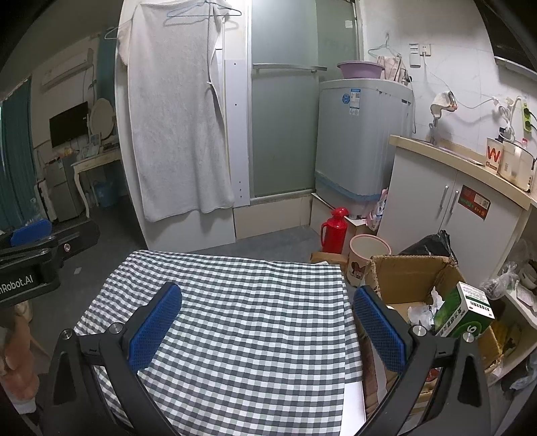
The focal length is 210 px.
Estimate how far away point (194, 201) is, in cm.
114.4
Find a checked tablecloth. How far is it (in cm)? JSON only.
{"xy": [242, 309], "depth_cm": 37.0}
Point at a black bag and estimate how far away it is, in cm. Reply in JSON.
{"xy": [430, 246], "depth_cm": 64.6}
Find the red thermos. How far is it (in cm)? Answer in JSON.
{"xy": [334, 231], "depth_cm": 105.8}
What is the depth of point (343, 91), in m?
0.868
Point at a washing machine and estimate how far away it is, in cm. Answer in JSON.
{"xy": [362, 141], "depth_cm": 87.7}
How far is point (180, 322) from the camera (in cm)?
33.6
